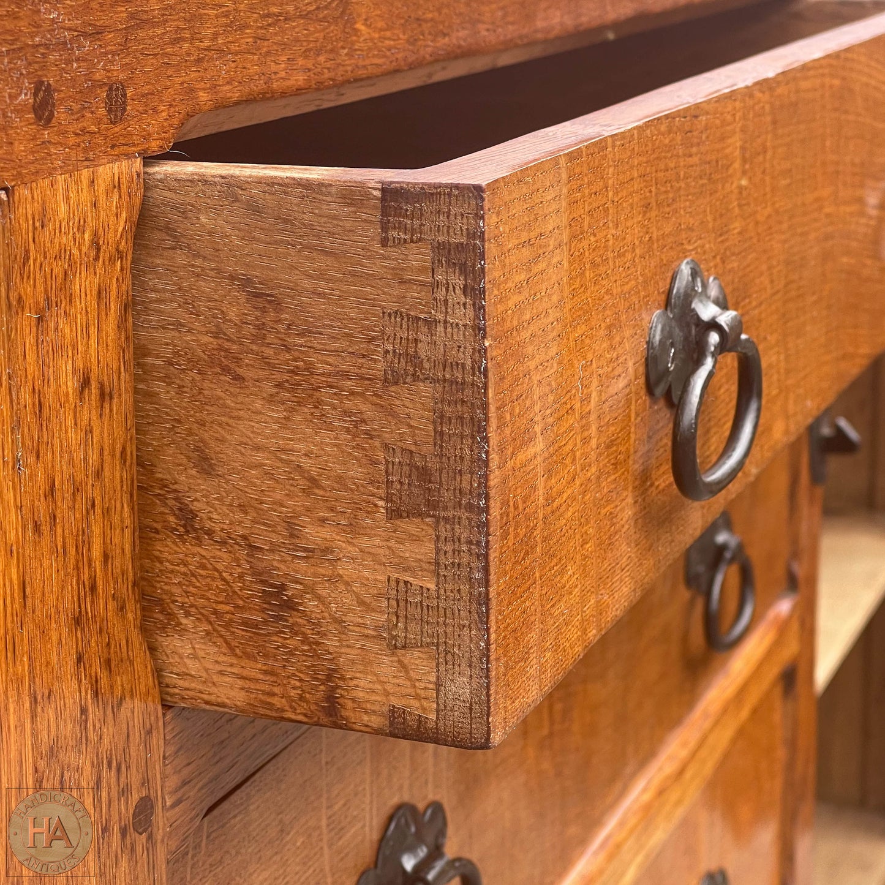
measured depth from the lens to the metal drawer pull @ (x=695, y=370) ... 598 mm
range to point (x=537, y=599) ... 534 mm
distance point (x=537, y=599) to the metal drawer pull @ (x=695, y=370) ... 105 mm
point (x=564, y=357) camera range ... 534 mm
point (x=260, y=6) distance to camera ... 546 mm
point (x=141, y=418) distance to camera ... 542 mm
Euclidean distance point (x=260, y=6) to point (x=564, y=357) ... 131 mm
